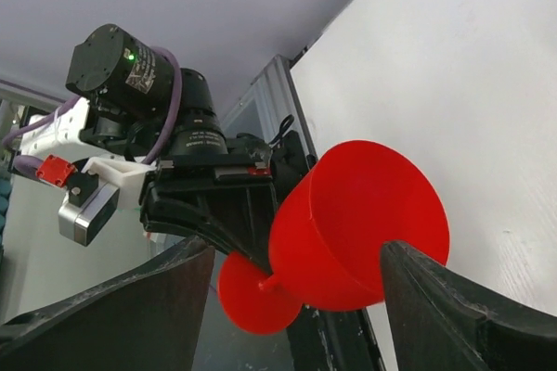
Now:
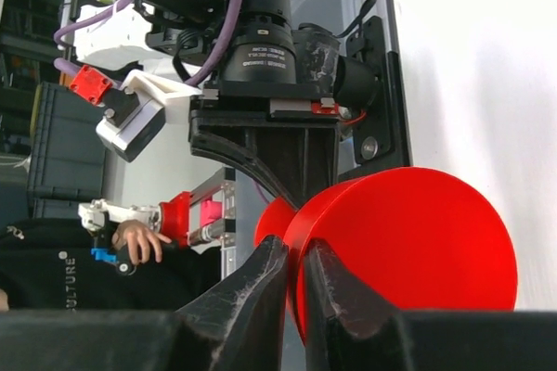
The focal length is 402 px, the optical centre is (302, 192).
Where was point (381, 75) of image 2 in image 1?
[303, 172]
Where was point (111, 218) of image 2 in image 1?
hidden
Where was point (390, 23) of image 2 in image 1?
[305, 135]
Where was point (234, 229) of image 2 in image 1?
hidden
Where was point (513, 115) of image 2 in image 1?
hidden
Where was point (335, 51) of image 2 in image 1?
[267, 155]
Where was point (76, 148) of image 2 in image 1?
out of view
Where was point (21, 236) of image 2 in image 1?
out of view
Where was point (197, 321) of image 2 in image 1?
on the gripper
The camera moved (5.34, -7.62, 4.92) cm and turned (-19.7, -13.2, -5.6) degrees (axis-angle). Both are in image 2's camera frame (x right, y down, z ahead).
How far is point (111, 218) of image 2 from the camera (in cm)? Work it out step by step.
In image 1: hidden, so can't triangulate
Depth ≈ 115.2 cm
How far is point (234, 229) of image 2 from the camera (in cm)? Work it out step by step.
In image 1: hidden, so can't triangulate
Depth ≈ 90.4 cm
